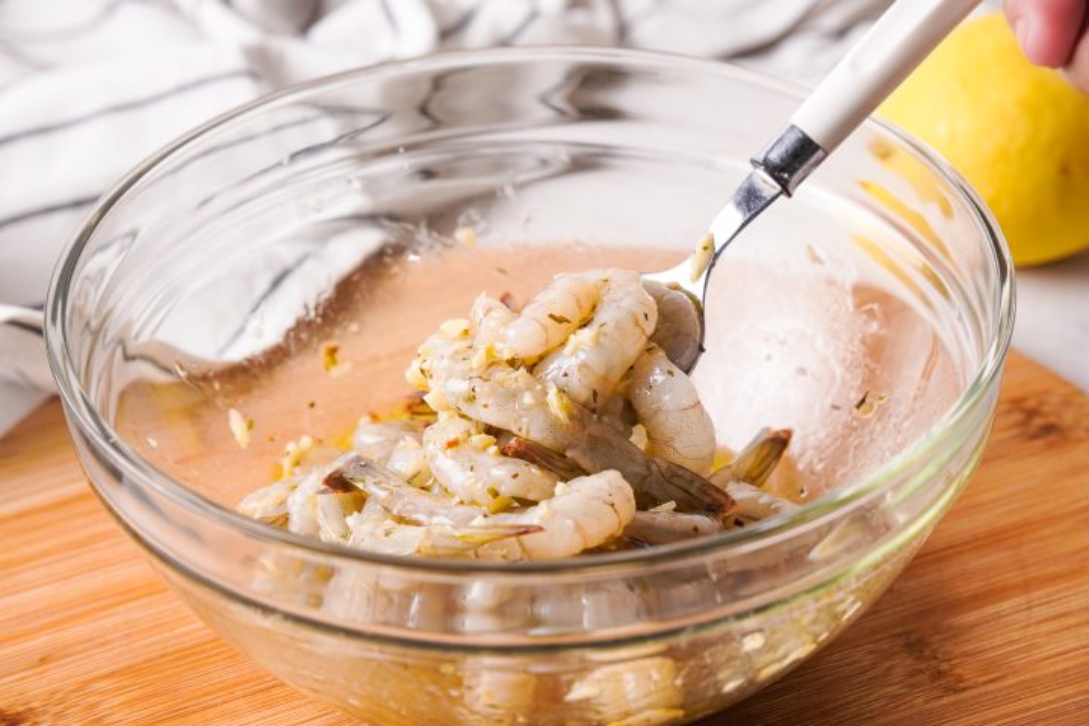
Would the shrimp tail at (648, 472) make it through a 1 inch-wide passage? Reply YES or NO.
Answer: YES
Length of the straight line joining the raw shrimp at (555, 425) and the peeled shrimp at (525, 527)? Roughly is fine. Tell me briefly.
Answer: Somewhere around 2 inches.
